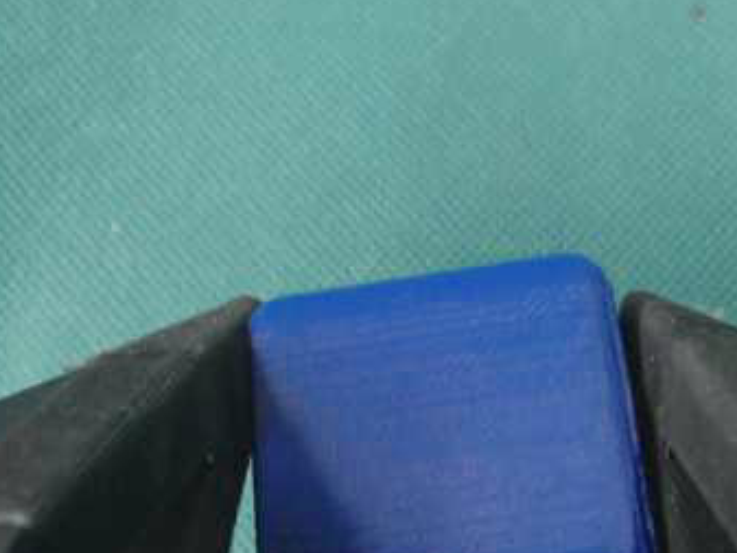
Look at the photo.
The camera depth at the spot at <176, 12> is 22.3 centimeters.
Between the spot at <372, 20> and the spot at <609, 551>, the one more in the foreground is the spot at <609, 551>.
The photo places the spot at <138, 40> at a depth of 22.1 centimeters.
